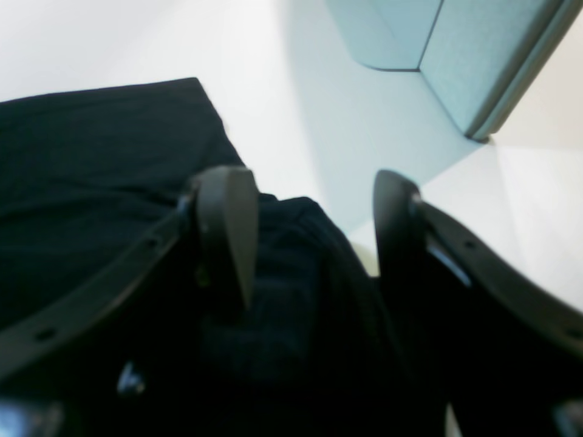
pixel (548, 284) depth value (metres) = 0.181
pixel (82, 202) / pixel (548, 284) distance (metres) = 0.267
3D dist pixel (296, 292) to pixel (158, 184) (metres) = 0.109
